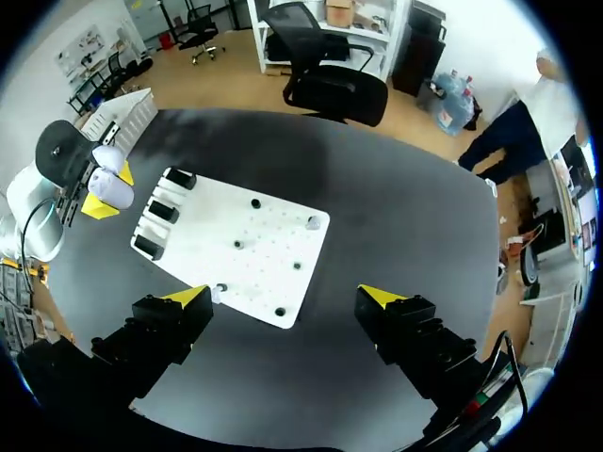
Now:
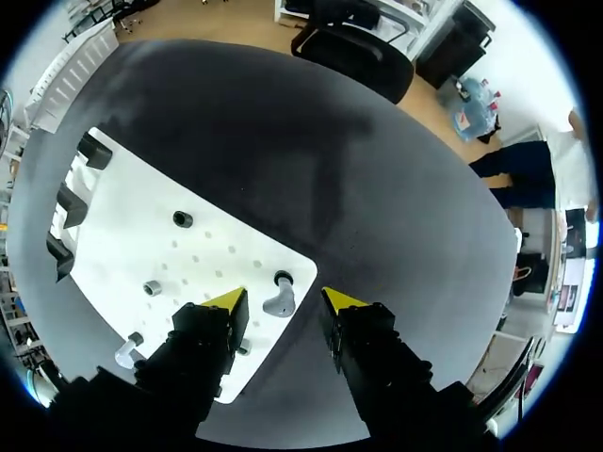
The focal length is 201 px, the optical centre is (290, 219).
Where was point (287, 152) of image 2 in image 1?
[303, 166]
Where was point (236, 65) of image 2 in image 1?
[261, 124]
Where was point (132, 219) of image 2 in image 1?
[219, 212]
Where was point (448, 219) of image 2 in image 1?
[408, 182]
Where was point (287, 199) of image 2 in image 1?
[308, 187]
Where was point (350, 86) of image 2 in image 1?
[328, 124]
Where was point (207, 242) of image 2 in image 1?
[271, 213]
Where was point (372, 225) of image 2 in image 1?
[356, 192]
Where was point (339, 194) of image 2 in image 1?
[334, 180]
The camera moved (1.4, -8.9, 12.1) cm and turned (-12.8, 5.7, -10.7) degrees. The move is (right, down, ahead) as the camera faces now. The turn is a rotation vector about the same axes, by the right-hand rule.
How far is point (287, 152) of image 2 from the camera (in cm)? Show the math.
In image 1: (303, 166)
Lens distortion: small
Without the rotation = (303, 166) rotated by (12.8, -5.7, 10.7) degrees = (298, 116)
Parallax in y = 116 − 152 = -36 px
Pixels from centre = 116 − 219 = -103 px
Depth = (focal length × move down − pixels from centre × move ahead) / parallax = (201 × (-8.9) − (-103) × 12.1) / (-36) = (-1788.9 − (-1246.3)) / (-36) = -542.6 / (-36) = 15.1 cm
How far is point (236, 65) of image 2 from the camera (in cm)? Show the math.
In image 1: (261, 124)
Lens distortion: too large to triangulate
Estimated depth ≈ 15.8 cm
